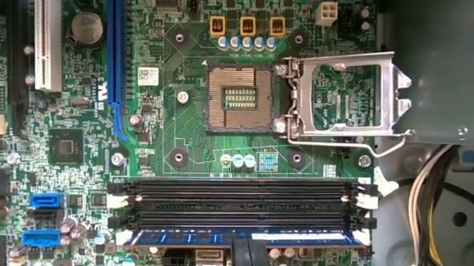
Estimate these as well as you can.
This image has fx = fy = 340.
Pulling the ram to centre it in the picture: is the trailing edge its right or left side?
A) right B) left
A)
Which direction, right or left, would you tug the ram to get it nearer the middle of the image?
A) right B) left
B)
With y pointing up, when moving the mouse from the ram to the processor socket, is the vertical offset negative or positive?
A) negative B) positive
B)
